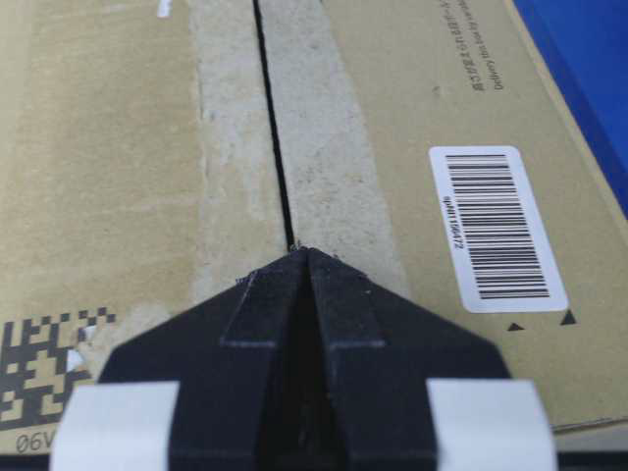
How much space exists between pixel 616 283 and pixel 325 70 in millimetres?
100

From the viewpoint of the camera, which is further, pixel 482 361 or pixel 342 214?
pixel 342 214

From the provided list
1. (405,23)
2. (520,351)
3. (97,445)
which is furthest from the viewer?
(405,23)

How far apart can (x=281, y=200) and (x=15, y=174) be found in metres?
0.073

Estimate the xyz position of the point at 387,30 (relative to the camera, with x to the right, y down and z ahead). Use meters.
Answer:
(0.024, -0.067, 0.200)

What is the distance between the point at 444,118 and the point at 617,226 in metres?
0.054

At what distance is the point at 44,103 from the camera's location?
0.187 m

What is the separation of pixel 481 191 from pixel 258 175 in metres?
0.059

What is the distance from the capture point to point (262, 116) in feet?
0.590

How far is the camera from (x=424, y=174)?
16.9cm

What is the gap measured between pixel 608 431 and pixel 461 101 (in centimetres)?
9.7

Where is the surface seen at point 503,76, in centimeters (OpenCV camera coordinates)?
(5.8, -5.0, 19.0)

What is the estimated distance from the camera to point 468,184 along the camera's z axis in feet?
0.550

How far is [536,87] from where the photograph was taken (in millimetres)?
189

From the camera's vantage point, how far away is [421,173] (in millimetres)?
169

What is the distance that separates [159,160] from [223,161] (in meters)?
0.018

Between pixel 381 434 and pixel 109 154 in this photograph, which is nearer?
pixel 381 434

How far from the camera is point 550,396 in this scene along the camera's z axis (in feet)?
0.454

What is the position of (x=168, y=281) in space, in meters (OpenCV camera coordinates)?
(-0.034, 0.009, 0.153)

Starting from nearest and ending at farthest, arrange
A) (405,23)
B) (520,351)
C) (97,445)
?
(97,445) < (520,351) < (405,23)

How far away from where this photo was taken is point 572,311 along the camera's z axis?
0.149 metres

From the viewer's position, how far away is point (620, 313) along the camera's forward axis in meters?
0.149
